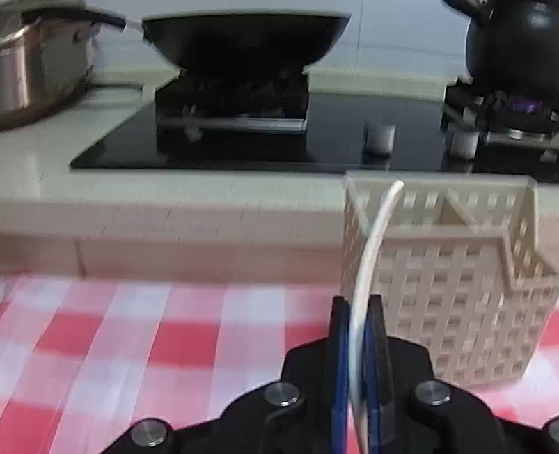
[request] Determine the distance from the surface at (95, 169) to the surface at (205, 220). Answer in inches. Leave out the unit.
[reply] 6.3
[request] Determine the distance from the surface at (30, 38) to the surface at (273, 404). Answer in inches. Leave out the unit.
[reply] 27.3
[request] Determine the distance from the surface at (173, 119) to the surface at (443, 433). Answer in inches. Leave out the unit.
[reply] 21.7
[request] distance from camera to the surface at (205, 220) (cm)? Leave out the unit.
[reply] 37.3
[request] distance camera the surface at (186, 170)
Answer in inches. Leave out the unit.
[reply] 17.0
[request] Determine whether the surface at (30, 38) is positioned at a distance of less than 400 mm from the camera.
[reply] no
